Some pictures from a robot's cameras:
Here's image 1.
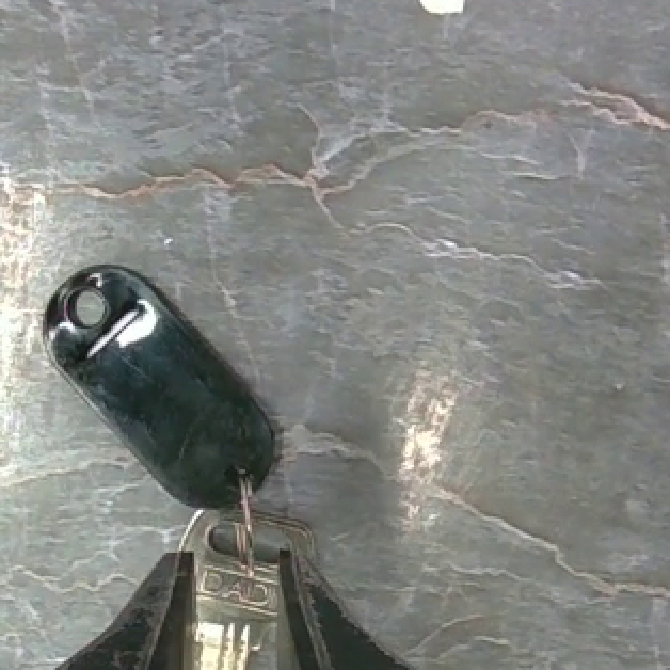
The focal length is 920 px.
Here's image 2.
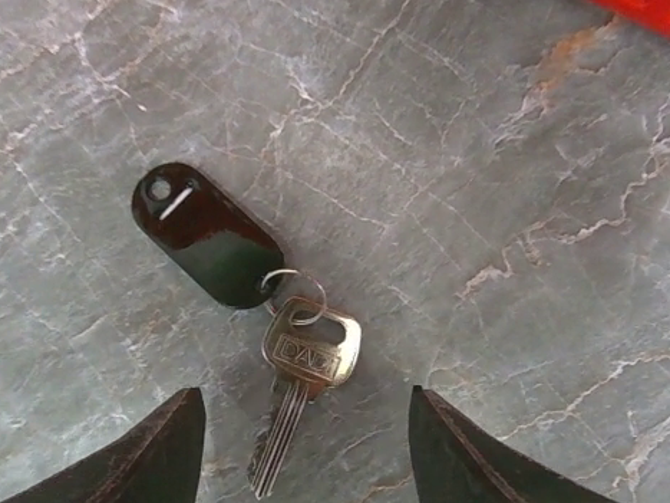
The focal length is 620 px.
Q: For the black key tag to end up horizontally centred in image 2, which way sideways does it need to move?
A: right
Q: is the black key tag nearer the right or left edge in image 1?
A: left
